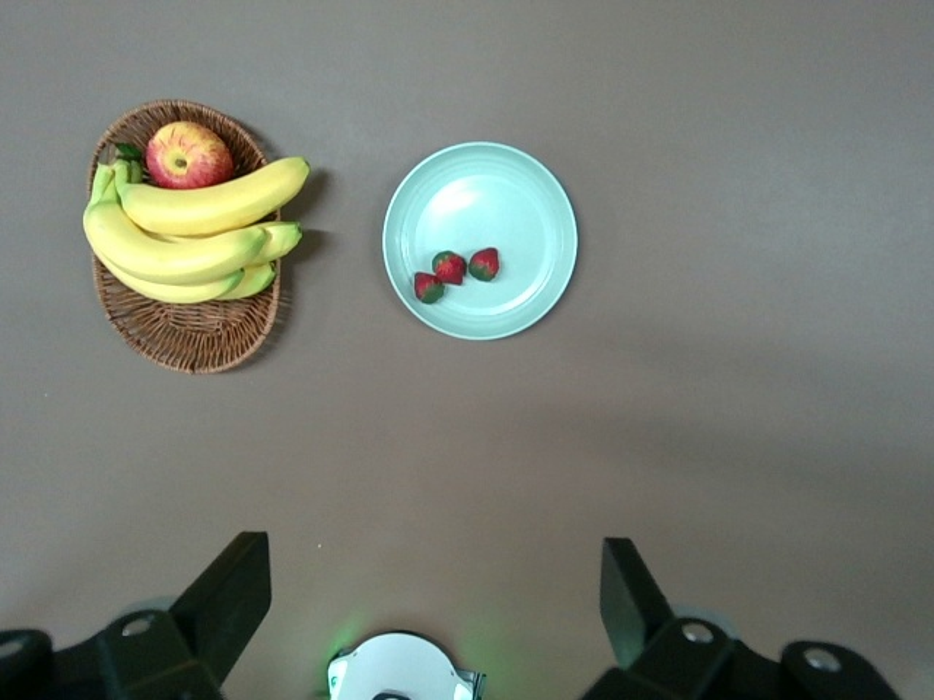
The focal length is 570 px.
left or right: which way must the wicker basket at (212, 336) shift to be centred horizontally in the frame?

right

Is the width of the plate at (475, 196) over 50 cm? Yes or no?

no

Compared with the plate at (475, 196), is the wicker basket at (212, 336) on the right or the left in the picture?

left

Which 3D move takes the red strawberry at (448, 266) to the wicker basket at (212, 336), stated as camera left/right, up/down and forward/back distances?

26.7 cm left, then 6.9 cm down, then 5.4 cm forward

From the plate at (475, 196), which vertical direction in the image leads to the wicker basket at (212, 336)? Say up or down.

down

